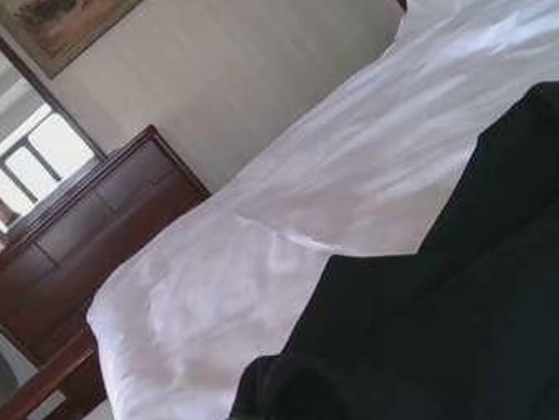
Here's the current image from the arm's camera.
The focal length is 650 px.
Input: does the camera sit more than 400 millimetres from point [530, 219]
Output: No.
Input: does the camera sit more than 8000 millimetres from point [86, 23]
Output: No.
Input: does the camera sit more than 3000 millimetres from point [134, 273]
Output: No.
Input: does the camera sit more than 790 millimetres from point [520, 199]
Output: No.
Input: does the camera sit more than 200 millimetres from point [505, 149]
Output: Yes.
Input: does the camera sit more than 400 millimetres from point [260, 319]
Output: Yes.
